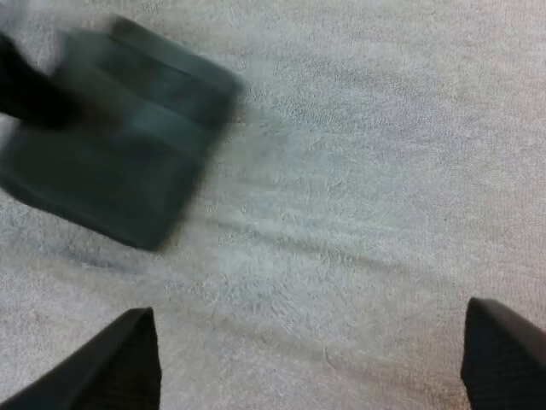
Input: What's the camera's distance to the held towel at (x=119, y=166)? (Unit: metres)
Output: 0.441
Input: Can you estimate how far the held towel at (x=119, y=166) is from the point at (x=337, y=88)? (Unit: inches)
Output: 7.6
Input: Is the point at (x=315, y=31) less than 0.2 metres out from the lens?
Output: no
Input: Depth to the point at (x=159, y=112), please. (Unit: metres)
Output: 0.449
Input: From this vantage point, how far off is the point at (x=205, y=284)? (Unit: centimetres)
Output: 39.6
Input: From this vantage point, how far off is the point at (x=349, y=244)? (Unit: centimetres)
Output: 38.0
